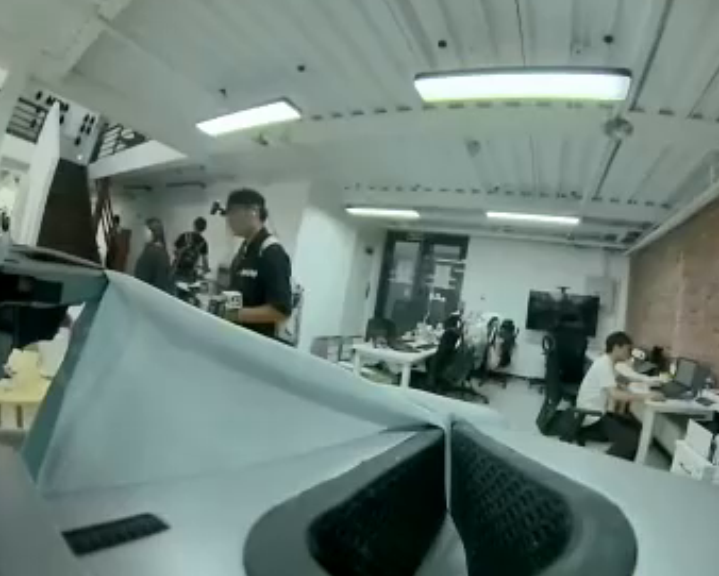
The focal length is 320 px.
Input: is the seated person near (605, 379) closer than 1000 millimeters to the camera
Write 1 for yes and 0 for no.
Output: 0
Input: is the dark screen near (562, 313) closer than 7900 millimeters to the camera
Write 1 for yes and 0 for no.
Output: 1
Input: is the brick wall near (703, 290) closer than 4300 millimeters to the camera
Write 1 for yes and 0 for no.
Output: 1
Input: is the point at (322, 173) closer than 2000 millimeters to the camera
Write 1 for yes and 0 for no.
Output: 0
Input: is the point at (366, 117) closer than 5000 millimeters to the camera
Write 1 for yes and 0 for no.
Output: 1
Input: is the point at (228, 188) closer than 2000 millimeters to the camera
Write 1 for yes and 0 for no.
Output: 0
